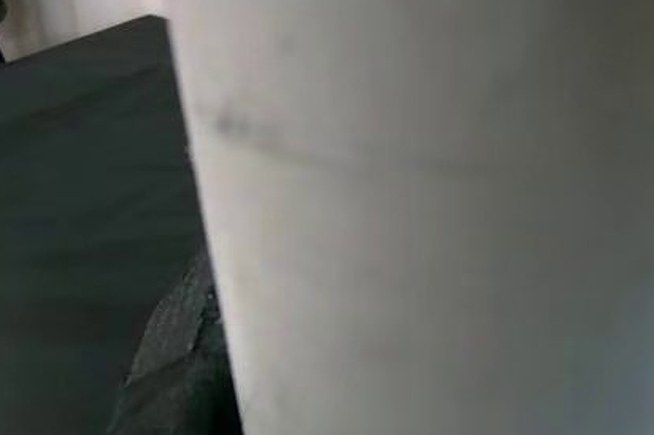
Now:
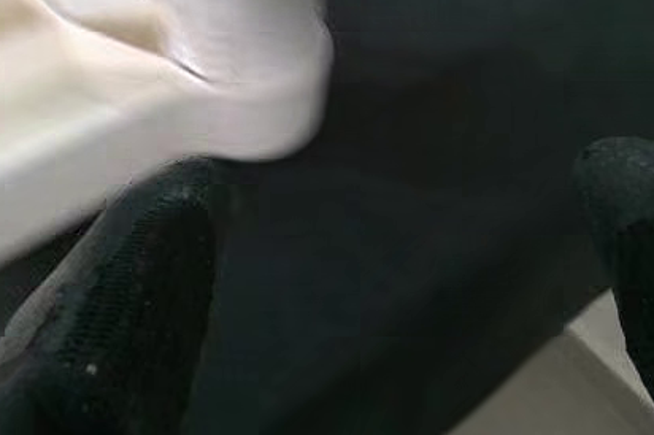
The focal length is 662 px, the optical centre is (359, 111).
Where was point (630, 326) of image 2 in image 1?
on the gripper
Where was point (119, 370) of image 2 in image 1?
on the gripper
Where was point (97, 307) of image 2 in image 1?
on the gripper
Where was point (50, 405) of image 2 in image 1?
on the gripper
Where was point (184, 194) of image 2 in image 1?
on the gripper
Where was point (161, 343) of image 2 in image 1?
on the gripper
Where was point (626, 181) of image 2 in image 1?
on the gripper
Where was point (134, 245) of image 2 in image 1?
on the gripper
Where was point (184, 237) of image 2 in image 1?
on the gripper
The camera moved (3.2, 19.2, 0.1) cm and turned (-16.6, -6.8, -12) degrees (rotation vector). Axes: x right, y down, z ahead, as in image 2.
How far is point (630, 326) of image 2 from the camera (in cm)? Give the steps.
Match in image 1: it moves with the camera, so can't triangulate
Estimated depth ≈ 8.5 cm
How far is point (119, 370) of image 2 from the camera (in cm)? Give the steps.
Match in image 1: it moves with the camera, so can't triangulate
Estimated depth ≈ 6.4 cm
